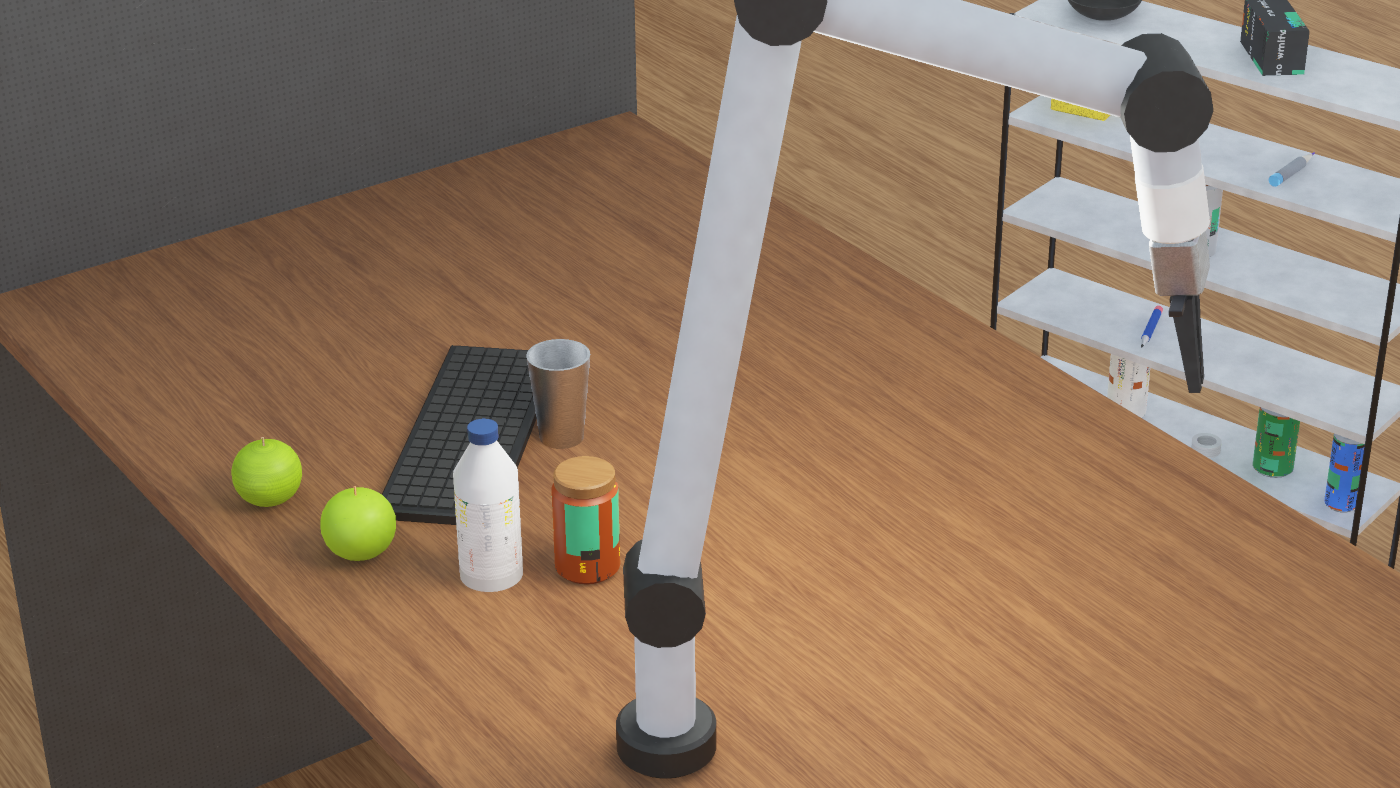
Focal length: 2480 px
| camera depth of the jar at [585, 520] | 8.1 feet |
| the cup at [559, 390] to the jar at [585, 520] dist | 0.9 feet |
| measured depth of the keyboard at [446, 420] | 9.1 feet |
| pixel [702, 525] depth from viewpoint | 7.1 feet |
| farther target (the cup at [559, 390], pixel [643, 720]) | The cup at [559, 390] |
| the bottle at [487, 512] distance from lens | 8.1 feet |
